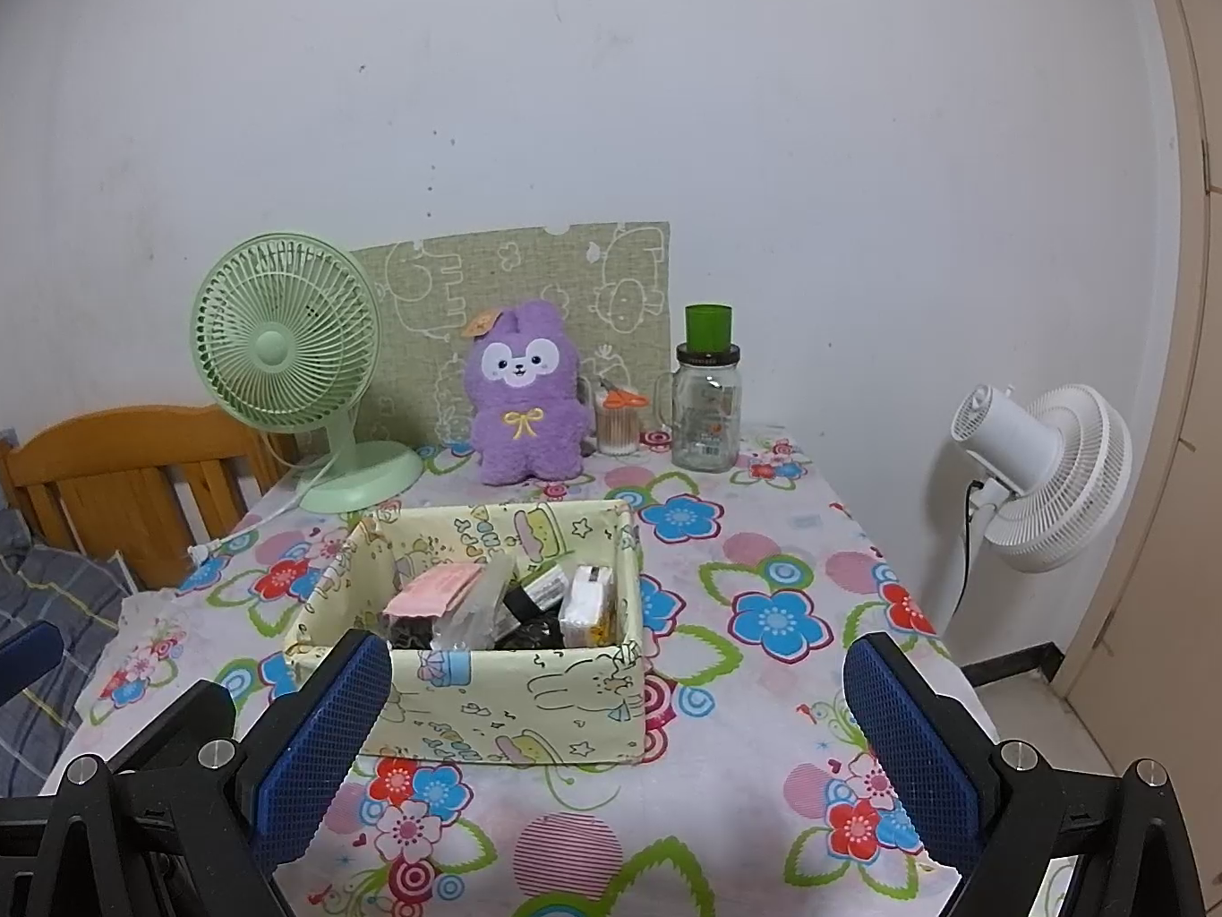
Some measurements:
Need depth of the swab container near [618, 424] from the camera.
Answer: roughly 0.674 m
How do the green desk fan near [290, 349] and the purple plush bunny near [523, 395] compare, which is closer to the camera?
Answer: the green desk fan
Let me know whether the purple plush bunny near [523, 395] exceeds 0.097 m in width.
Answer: yes
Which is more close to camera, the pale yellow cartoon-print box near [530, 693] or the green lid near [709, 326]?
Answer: the pale yellow cartoon-print box
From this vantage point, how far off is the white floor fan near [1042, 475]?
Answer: roughly 0.593 m
